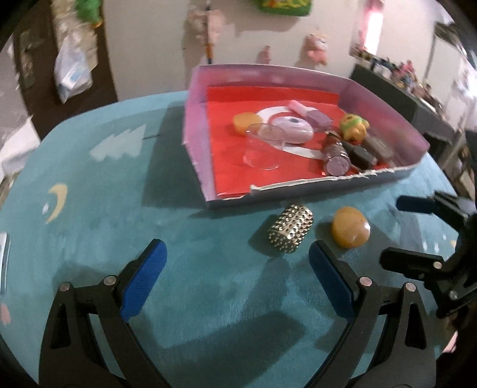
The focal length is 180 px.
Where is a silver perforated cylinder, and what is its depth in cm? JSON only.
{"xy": [291, 233], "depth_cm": 12.2}
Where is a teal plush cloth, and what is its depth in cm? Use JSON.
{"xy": [119, 209], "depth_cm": 14.9}
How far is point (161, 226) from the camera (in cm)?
14.2
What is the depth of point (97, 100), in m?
0.76
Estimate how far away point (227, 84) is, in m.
0.27
